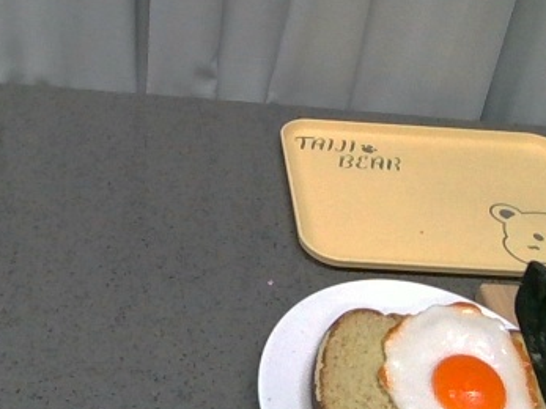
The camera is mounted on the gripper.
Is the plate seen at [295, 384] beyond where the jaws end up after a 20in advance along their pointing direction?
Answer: No
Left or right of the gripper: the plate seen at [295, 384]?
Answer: right
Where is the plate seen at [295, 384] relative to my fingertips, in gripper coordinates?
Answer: Right 2.2in; down 9.8in; forward 7.6in
